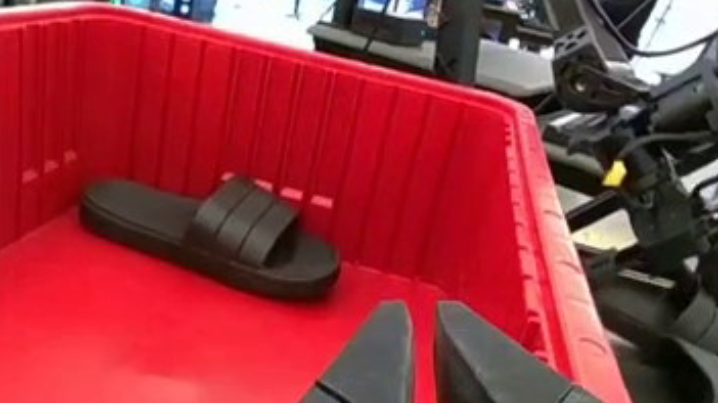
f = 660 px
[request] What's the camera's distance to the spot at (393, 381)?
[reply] It's about 7.5 centimetres away.
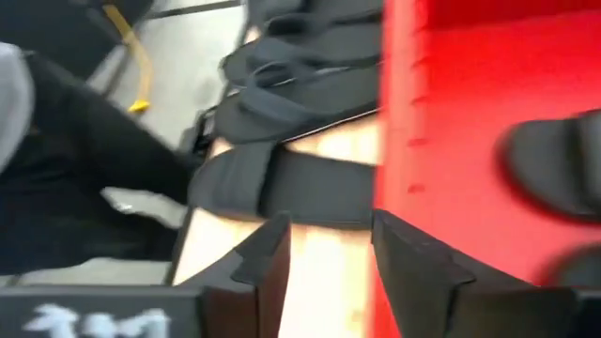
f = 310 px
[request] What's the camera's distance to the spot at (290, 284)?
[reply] It's about 38.7 centimetres away.
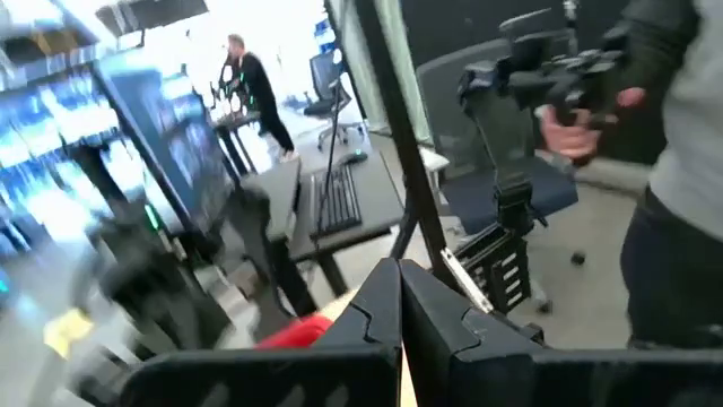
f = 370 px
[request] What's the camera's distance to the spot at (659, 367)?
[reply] It's about 3.6 centimetres away.
